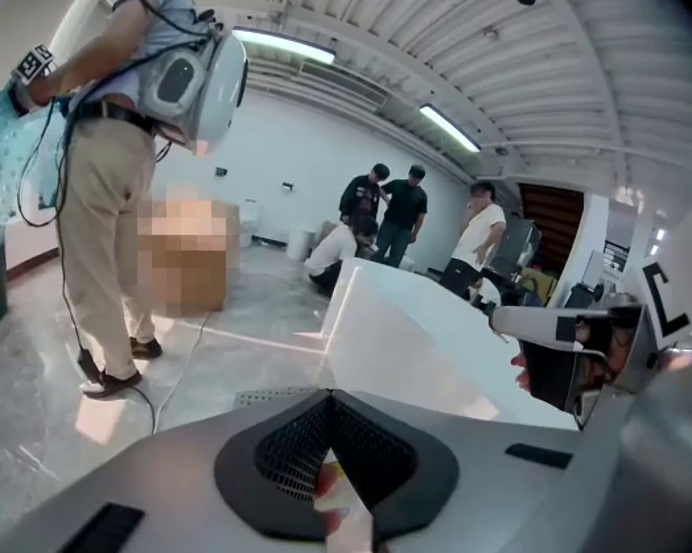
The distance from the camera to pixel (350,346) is 91.9 cm.
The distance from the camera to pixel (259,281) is 181.3 cm.
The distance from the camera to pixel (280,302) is 157.7 cm.
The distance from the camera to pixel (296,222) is 342.7 cm.
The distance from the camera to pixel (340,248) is 191.6 cm.
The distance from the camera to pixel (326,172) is 328.2 cm.
